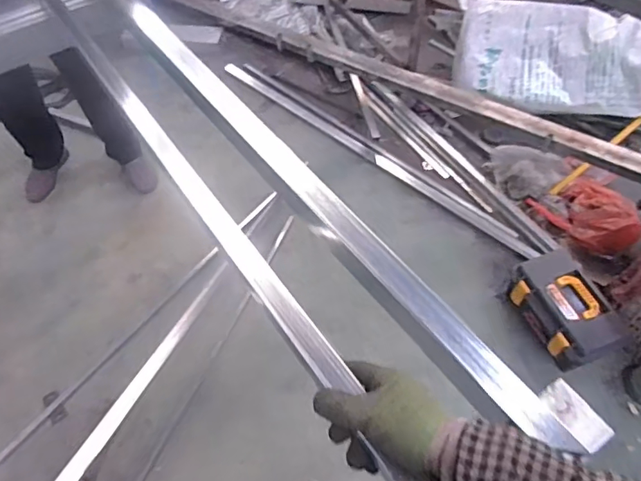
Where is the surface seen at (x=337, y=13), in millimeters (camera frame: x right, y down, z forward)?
(76, -998, 2252)

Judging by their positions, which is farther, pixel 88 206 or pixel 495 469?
pixel 88 206

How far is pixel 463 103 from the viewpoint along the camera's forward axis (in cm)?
170.6

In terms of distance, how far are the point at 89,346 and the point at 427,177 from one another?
1246 millimetres

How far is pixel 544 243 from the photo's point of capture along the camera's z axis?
1.63 meters

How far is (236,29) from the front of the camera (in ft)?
7.13

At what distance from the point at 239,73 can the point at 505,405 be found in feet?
6.29

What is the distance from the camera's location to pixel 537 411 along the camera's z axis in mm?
529

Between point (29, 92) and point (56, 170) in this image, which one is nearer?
point (29, 92)

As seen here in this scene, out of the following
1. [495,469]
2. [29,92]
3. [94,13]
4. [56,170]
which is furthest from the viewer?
[56,170]

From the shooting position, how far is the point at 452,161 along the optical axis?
186.3 centimetres

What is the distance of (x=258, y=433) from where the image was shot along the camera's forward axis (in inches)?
55.22

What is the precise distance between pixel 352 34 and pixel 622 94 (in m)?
1.06

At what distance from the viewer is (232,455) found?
136.3 centimetres

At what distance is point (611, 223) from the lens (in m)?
1.60

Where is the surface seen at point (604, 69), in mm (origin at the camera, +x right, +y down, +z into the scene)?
(1001, -604, 1818)

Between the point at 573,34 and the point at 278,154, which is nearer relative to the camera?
the point at 278,154

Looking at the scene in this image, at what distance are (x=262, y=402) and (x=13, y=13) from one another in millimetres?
1104

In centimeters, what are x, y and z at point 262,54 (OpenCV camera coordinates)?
(-24.3, -77.8, 214.6)

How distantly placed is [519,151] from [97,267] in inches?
58.71

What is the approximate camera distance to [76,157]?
1.86 metres

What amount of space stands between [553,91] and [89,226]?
169.8 cm

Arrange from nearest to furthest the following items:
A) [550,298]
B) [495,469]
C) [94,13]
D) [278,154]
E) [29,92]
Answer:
[495,469]
[278,154]
[94,13]
[550,298]
[29,92]
